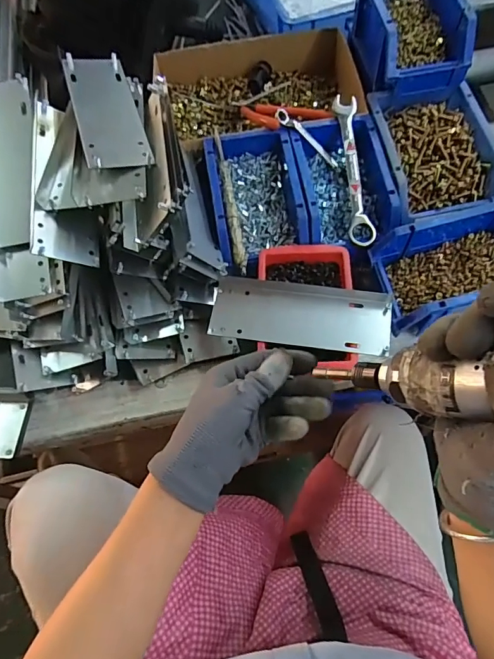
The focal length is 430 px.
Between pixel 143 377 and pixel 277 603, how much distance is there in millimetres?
296

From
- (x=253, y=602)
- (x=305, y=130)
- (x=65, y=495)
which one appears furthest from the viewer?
(x=305, y=130)

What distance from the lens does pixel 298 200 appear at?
1.592ft

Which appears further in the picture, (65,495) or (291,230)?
(291,230)

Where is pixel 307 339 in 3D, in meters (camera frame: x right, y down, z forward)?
(0.061, 0.011, 0.434)

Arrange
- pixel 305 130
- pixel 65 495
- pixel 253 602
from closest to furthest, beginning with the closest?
pixel 65 495 < pixel 253 602 < pixel 305 130

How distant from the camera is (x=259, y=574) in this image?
0.51 metres

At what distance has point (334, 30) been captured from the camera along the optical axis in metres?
0.62

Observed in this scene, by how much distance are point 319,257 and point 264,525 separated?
375mm

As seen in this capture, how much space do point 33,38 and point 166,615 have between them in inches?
27.77

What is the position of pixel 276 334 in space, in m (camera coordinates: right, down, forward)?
(0.031, 0.006, 0.440)

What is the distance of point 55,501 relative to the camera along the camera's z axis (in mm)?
416

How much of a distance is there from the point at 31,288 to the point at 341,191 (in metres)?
0.36

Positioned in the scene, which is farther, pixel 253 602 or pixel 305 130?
pixel 305 130

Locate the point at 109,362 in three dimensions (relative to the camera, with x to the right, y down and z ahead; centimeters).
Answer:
(-14.3, 3.6, 45.6)

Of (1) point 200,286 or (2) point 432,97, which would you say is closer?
(1) point 200,286

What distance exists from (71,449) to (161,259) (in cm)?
48.9

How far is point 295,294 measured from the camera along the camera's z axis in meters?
0.46

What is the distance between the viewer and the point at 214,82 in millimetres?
654

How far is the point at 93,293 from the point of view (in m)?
0.47

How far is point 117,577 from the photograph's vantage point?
29.1 centimetres

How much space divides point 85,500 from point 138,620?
0.16m

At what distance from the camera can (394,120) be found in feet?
1.77
